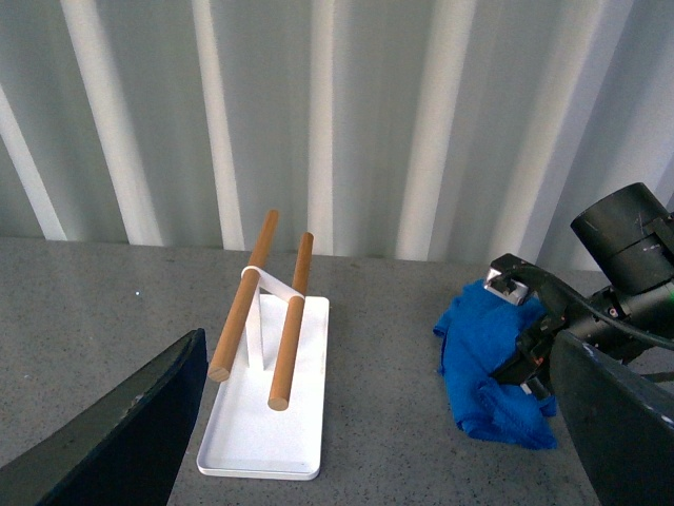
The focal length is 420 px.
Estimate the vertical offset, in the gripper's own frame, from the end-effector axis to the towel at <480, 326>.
21.0 cm down

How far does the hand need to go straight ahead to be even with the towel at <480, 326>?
26.6 cm

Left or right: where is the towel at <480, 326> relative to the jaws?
right

